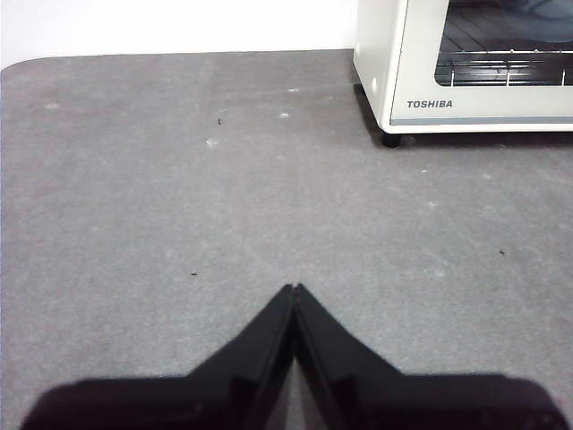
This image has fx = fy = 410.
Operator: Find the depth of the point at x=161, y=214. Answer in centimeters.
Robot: 32.7 centimeters
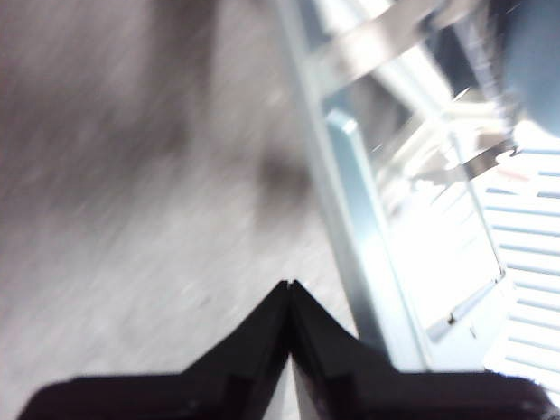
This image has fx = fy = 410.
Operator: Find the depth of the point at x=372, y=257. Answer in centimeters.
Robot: 13.6 centimeters
